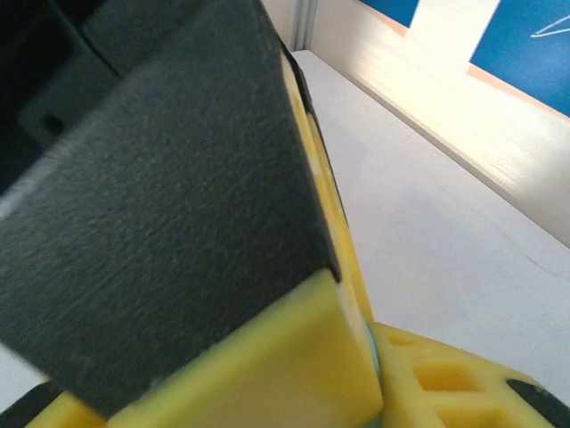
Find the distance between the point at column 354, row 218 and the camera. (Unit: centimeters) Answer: 45.1 cm.
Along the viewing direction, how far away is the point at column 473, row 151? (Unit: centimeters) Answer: 55.2 cm.
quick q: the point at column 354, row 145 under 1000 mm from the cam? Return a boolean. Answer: True
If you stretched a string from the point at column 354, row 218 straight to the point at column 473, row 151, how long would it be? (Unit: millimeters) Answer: 255 mm.
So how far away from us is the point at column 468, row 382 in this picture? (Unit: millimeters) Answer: 62 mm.
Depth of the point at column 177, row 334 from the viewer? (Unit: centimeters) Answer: 4.5 cm.
